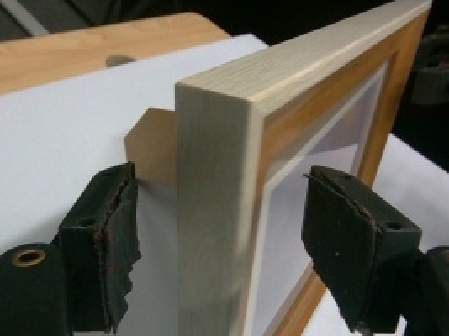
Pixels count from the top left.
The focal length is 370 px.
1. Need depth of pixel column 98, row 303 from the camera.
7 centimeters or so.
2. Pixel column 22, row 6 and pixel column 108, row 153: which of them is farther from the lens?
Farther: pixel column 22, row 6
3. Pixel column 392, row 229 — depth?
About 7 centimeters from the camera.
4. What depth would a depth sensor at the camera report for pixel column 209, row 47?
Looks like 53 centimeters.
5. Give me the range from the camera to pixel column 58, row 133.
Depth: 30 centimeters.
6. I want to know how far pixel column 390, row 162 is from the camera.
50 centimeters or so.
